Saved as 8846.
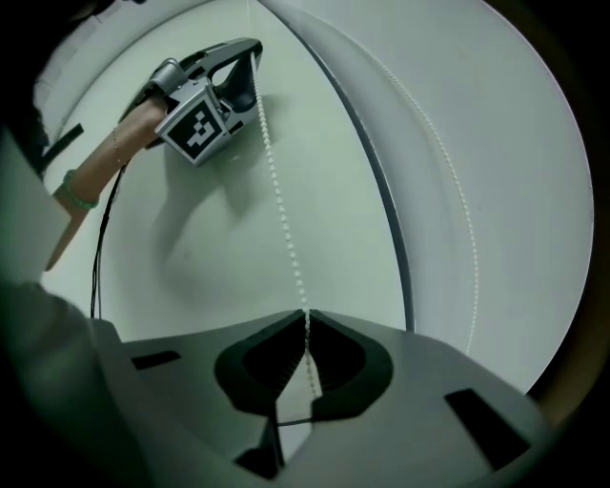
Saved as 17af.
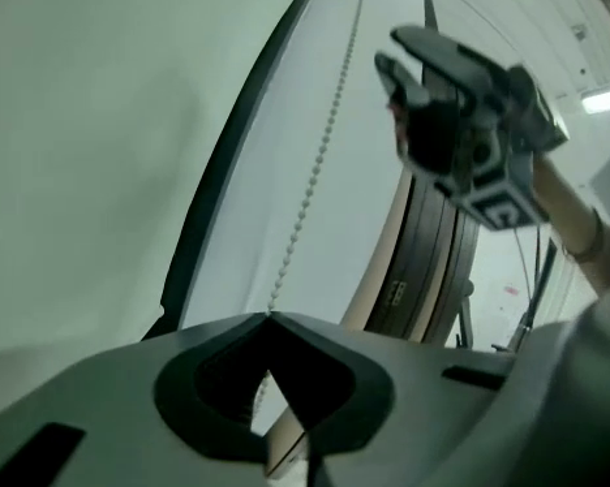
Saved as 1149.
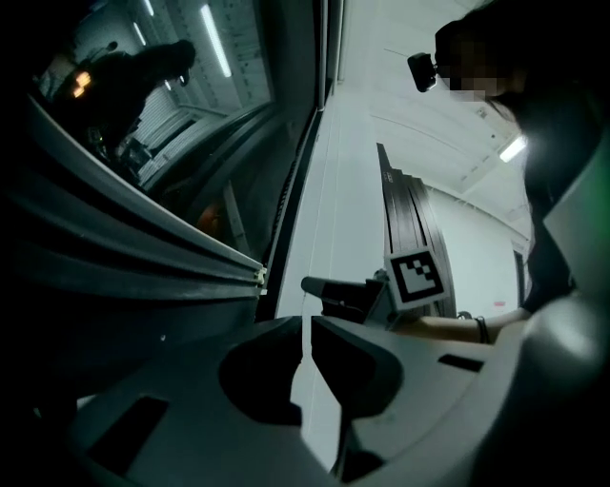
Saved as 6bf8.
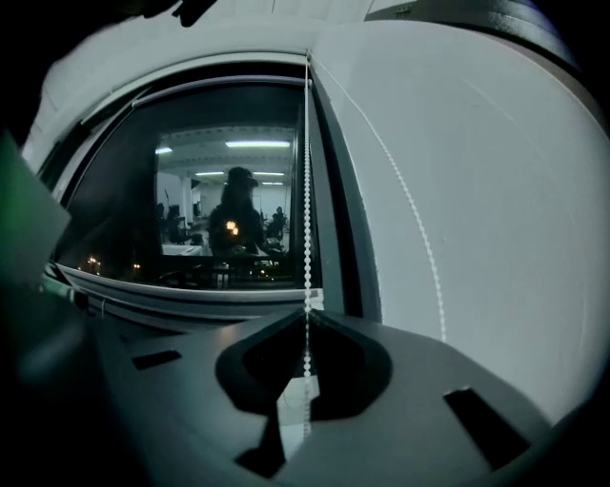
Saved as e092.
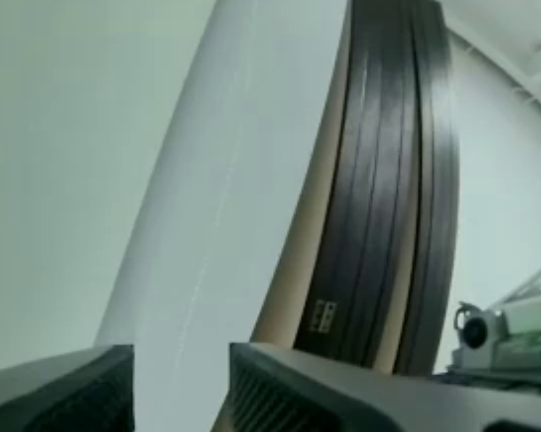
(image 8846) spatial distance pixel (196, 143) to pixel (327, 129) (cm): 20.3
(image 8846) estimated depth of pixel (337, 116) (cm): 21.0
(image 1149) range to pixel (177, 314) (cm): 10.0
